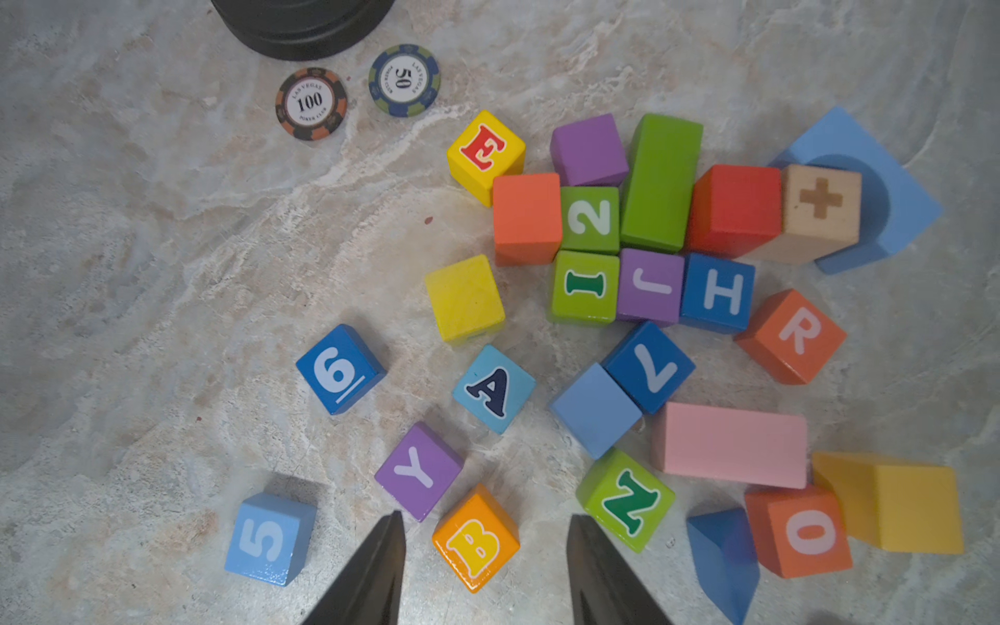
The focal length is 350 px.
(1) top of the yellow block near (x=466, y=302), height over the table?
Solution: 31 mm
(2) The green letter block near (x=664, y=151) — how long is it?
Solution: 64 mm
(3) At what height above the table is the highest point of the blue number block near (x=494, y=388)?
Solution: 20 mm
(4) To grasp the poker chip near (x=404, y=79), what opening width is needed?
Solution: 41 mm
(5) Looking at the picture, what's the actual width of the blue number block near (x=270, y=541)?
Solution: 34 mm
